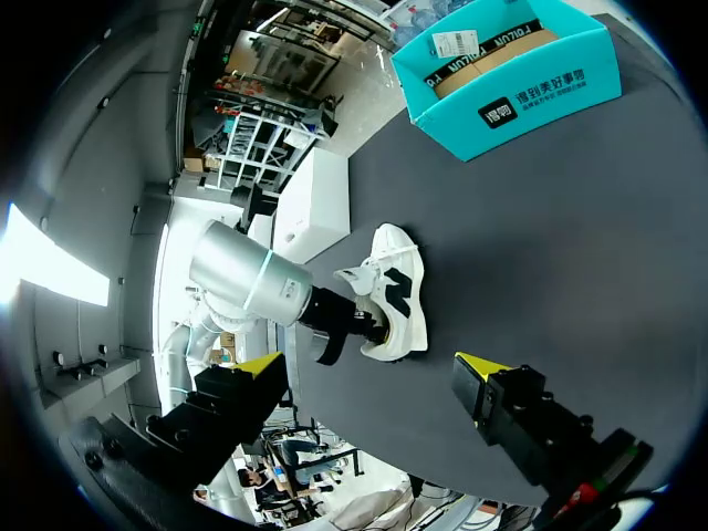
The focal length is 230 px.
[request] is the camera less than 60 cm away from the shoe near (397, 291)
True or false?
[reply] True
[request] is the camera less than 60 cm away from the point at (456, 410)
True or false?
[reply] True
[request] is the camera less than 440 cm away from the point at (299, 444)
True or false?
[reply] True
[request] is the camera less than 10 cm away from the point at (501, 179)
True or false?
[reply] False
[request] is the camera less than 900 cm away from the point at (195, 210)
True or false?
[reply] True
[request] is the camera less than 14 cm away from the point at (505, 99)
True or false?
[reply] False
